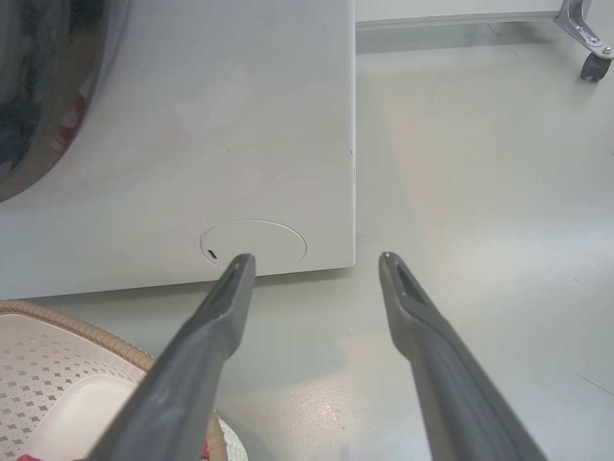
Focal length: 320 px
Estimate the real-world distance between the washer at 174,129 and pixel 125,130. No need to be exact.
=> 3cm.
At what distance from the camera does pixel 89,252 appear? No need to be exact.
=> 31cm.
how far behind pixel 186,297, depth-wise, is pixel 561,153? No need to be exact.
=> 6cm.
What's the as-the-crow-flies distance from pixel 285,371 to pixel 336,41? No need to be exact.
=> 30cm.
